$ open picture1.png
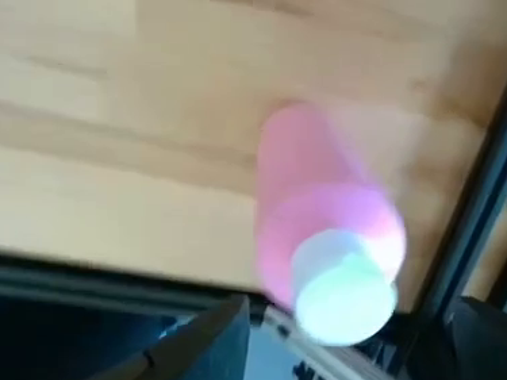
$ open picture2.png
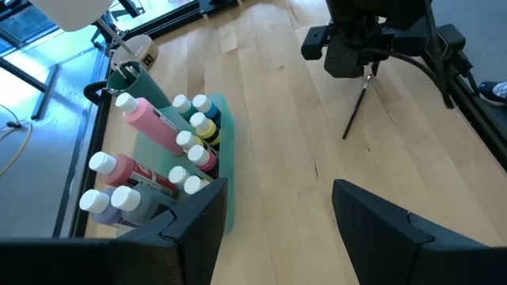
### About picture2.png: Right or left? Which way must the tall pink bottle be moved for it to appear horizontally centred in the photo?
Right.

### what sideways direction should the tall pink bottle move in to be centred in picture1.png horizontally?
Left.

